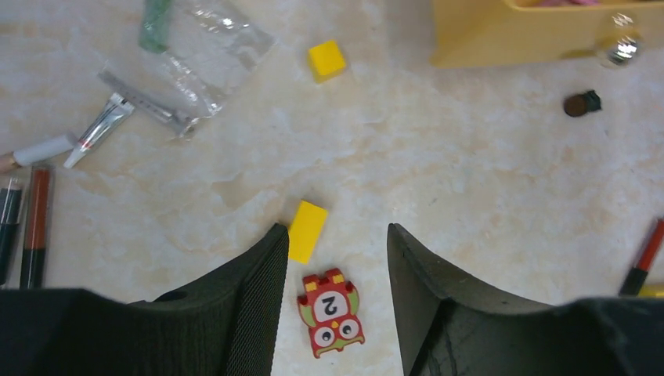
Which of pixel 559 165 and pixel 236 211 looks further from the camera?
pixel 559 165

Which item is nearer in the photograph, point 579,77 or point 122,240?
point 122,240

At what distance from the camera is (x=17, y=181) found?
0.861 feet

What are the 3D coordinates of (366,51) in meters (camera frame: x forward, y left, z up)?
(0.323, -0.028, 0.131)

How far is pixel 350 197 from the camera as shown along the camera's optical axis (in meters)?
0.321

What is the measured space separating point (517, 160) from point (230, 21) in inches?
12.31

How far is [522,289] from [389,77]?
10.28 inches

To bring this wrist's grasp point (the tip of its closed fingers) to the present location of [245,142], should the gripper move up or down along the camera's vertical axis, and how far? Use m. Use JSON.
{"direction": "up", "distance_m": 0.060}

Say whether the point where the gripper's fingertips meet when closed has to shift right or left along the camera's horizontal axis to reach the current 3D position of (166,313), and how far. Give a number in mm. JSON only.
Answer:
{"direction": "left", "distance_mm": 22}

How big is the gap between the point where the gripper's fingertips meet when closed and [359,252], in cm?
18.1

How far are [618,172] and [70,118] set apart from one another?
55.1 centimetres

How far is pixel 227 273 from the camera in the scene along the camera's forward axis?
0.091 metres

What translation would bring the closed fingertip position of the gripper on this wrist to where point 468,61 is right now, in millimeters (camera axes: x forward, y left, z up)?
(78, -89, 105)

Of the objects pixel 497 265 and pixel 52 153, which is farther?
pixel 497 265

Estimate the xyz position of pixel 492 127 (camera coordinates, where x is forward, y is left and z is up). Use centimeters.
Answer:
(34.9, -16.1, 6.3)

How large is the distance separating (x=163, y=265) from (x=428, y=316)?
0.273 meters

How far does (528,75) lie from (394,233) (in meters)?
0.313

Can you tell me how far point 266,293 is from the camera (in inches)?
3.95

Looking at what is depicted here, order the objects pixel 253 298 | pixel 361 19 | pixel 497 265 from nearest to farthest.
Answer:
pixel 253 298, pixel 361 19, pixel 497 265

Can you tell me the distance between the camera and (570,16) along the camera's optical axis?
172 millimetres

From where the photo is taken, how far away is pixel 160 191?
0.290m

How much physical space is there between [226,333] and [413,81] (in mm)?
314

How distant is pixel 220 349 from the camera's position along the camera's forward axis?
6.1cm

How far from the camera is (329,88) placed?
31.7cm

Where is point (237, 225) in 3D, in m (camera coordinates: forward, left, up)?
(0.302, 0.089, -0.033)

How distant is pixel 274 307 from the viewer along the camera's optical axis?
0.117 metres

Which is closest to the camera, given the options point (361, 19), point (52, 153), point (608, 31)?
point (608, 31)
